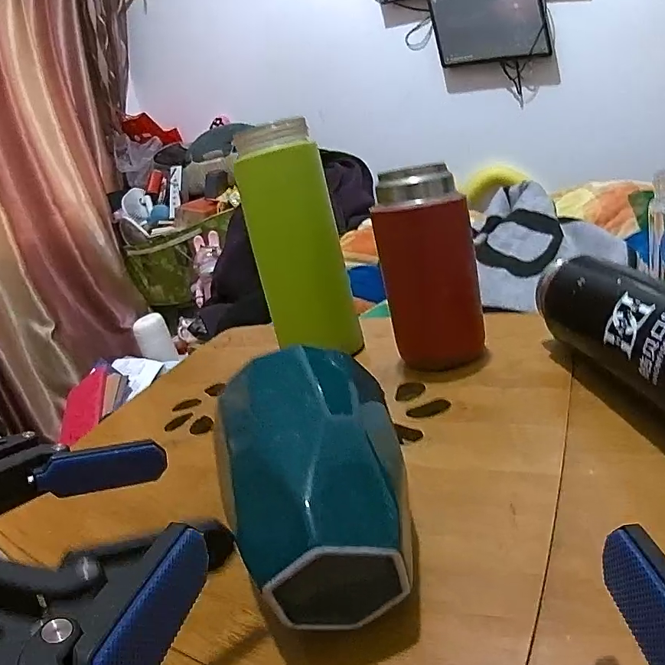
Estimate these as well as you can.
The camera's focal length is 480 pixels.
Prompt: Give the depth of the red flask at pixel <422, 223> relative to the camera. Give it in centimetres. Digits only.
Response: 25.8

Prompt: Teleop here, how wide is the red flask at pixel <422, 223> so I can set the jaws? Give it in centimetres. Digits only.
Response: 5.8

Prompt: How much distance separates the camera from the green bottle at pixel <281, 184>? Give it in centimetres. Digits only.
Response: 28.2

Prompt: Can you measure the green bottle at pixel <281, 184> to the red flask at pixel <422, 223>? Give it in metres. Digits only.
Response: 0.102

